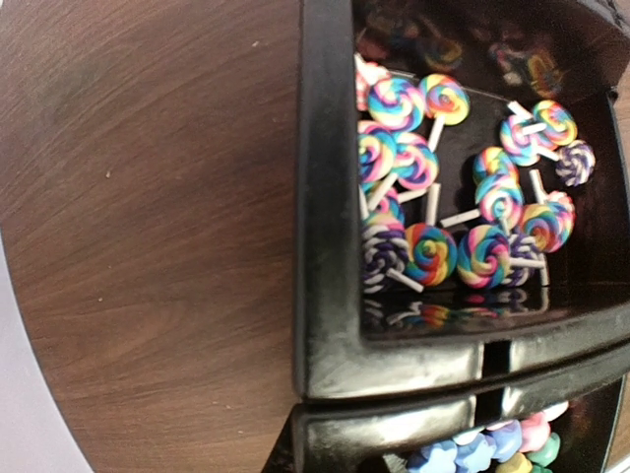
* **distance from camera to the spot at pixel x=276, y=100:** 181 millimetres
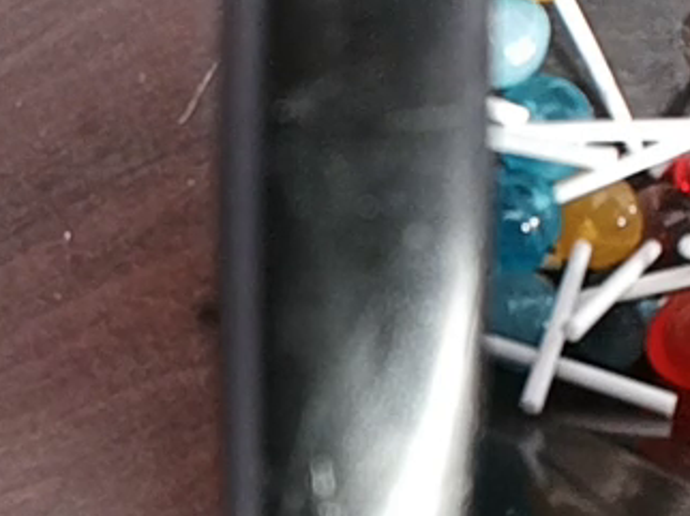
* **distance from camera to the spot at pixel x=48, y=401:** 158 millimetres
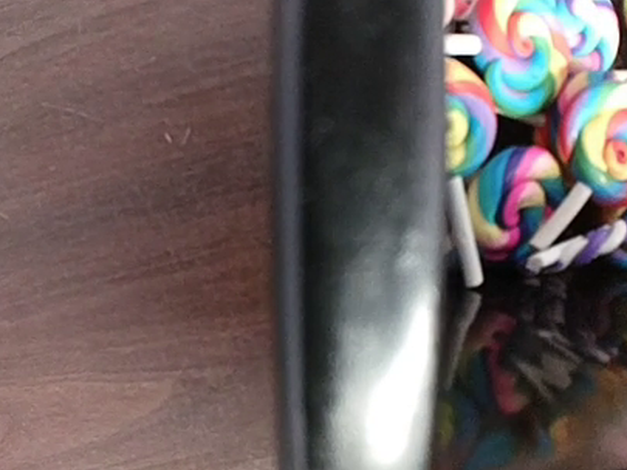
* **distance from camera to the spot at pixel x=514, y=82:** 95 millimetres
